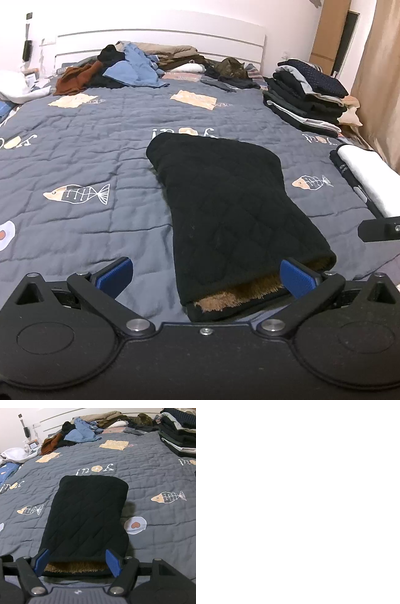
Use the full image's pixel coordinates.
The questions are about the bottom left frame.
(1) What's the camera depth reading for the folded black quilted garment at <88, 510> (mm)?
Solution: 331 mm
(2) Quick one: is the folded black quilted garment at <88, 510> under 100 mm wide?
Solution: No
